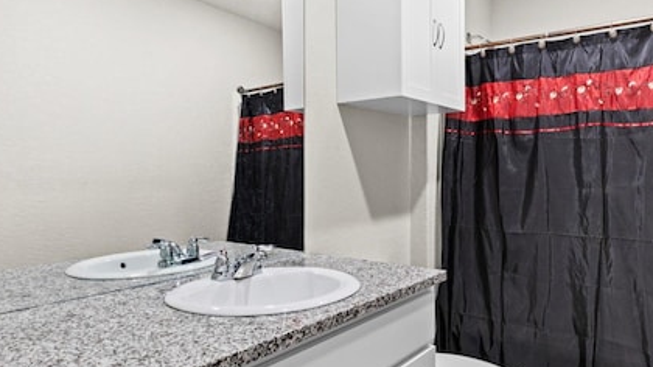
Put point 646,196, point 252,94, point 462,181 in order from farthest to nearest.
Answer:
point 462,181 > point 646,196 > point 252,94

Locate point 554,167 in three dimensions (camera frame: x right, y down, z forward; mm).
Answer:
(1049, -75, 2096)

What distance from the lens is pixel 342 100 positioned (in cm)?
181

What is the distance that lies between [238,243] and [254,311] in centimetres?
52

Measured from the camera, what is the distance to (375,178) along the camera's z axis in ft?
6.81

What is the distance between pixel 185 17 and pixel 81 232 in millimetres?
644

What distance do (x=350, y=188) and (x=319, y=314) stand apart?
965 millimetres

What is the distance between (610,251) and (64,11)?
213 cm

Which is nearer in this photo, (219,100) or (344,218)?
(219,100)

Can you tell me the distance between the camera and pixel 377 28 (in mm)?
1702

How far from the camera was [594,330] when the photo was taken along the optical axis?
1.99 m

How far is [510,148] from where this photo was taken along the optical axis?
87.4 inches

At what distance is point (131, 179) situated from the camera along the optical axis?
1229 mm

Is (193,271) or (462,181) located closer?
(193,271)

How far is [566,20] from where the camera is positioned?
266 cm

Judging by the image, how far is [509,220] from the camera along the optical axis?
2213 mm

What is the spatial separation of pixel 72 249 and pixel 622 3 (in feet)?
9.22

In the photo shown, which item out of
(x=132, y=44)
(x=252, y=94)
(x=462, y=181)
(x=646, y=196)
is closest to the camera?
(x=132, y=44)

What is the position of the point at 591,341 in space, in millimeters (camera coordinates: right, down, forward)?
(1178, 700, 1998)

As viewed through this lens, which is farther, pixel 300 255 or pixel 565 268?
pixel 565 268

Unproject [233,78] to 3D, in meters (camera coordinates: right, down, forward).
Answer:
(-0.28, -0.32, 1.48)

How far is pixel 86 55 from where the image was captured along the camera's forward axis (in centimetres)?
115

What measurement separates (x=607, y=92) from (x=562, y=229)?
0.63m
